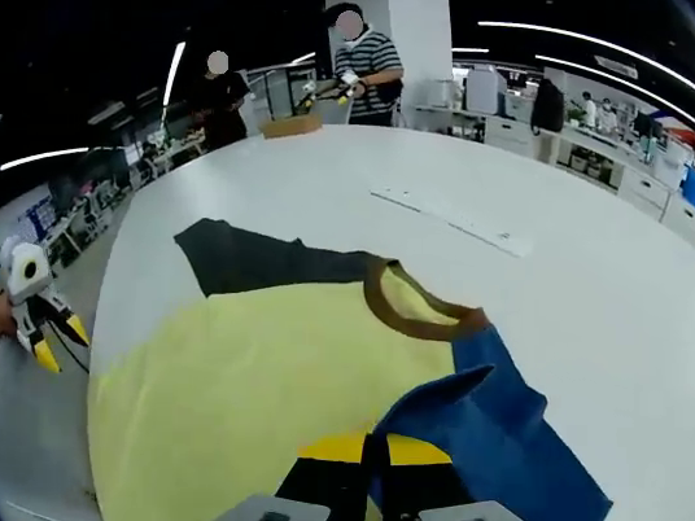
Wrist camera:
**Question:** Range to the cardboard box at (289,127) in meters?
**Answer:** 1.252

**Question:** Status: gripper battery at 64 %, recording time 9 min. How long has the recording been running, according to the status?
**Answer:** 9 min

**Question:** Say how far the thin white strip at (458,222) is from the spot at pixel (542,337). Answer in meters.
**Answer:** 0.220

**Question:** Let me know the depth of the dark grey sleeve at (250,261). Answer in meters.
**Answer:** 0.362

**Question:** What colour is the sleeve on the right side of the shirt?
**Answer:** The sleeve on the right is blue.

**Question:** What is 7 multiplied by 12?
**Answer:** It's 84.

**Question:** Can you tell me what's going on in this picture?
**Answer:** A gripper with yellow-tipped jaws is at a multicoloured shirt spread on a big white table, while people stand and work in the room beyond.

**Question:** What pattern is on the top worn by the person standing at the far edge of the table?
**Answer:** It has horizontal dark and light stripes.

